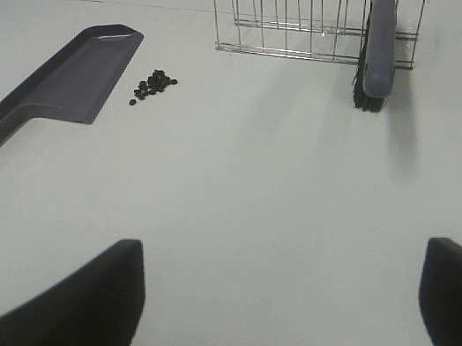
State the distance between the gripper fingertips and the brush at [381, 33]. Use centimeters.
Around 39.9 cm
